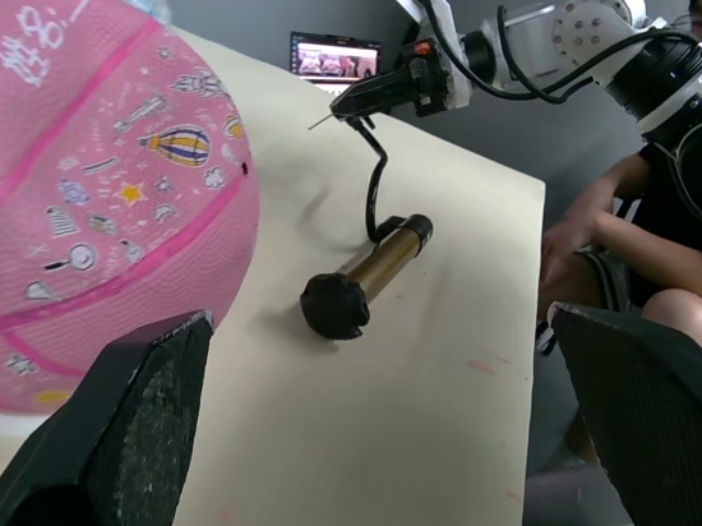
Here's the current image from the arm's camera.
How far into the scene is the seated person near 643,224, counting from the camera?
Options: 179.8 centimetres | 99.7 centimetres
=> 99.7 centimetres
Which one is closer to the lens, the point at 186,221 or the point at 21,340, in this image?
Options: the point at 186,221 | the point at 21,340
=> the point at 21,340
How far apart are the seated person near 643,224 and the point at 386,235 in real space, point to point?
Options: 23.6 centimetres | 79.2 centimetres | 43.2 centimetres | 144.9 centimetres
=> 79.2 centimetres
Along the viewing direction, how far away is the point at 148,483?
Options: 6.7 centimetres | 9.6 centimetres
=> 6.7 centimetres
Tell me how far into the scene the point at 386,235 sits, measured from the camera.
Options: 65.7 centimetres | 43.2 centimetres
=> 43.2 centimetres
